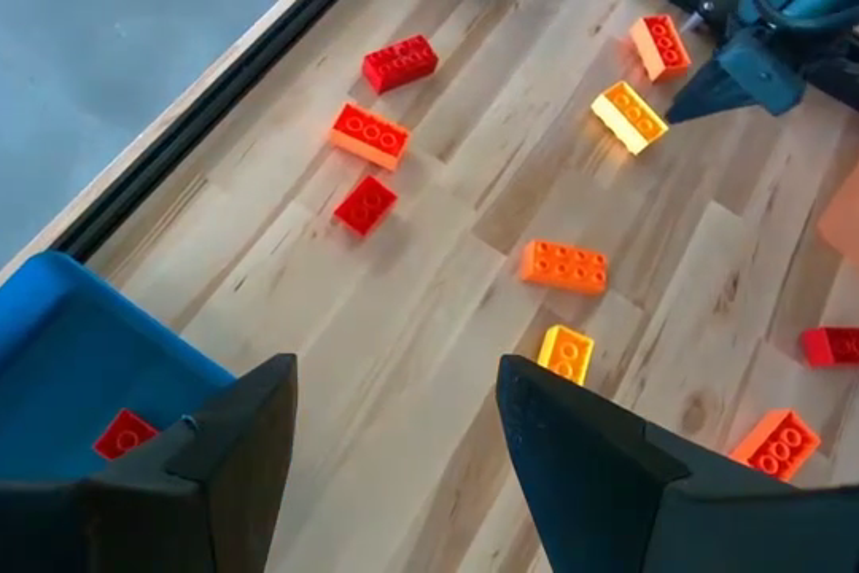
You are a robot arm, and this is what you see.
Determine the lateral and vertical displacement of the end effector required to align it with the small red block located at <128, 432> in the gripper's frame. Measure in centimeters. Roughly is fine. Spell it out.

seventeen centimetres left; fifteen centimetres down

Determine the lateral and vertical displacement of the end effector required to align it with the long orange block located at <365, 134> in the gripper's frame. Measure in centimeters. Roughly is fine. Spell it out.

one centimetre left; three centimetres up

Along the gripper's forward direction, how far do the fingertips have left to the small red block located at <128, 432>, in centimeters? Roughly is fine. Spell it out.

nineteen centimetres

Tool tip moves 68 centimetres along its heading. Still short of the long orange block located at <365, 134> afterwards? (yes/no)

no

